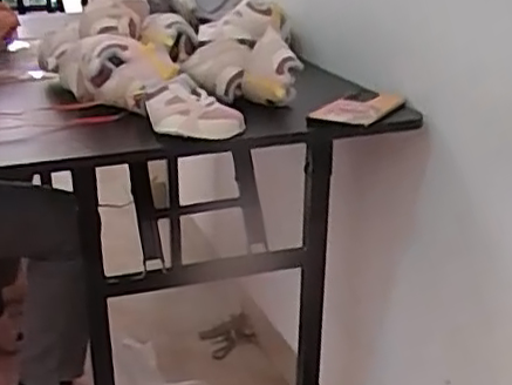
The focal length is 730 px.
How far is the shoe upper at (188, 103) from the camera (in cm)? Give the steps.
Endpoints: (156, 90), (228, 139)
True size ≈ 10.8 cm
Size in pixels = √((228 − 156)² + (139 − 90)²) = 87 px
Depth = focal length × true size ÷ size in pixels = 730 × 10.8 ÷ 87 = 90.6 cm
